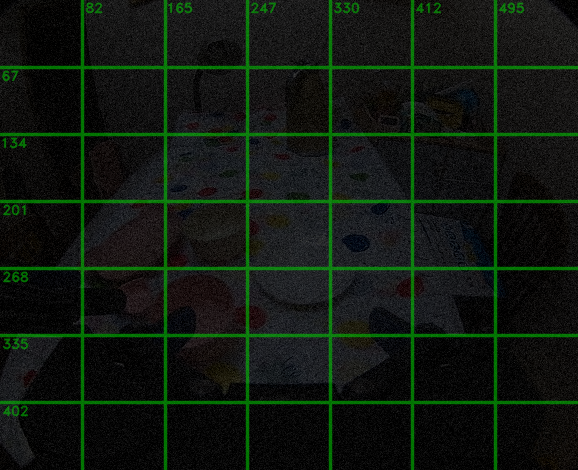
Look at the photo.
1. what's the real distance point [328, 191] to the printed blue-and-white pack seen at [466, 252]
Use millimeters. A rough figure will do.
628 millimetres
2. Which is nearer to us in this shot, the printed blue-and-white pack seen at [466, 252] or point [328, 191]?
Point [328, 191]
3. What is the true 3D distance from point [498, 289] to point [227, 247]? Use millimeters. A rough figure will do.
866 millimetres
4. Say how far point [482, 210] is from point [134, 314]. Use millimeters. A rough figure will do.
1302 millimetres
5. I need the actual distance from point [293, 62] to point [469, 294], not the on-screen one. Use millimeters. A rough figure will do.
852 millimetres
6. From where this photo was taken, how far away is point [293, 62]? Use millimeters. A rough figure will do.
601 millimetres
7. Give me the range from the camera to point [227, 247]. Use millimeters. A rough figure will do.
419 millimetres
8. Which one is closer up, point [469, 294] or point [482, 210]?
Point [469, 294]
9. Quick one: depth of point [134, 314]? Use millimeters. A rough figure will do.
349 millimetres
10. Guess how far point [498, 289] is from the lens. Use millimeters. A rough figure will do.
684 millimetres
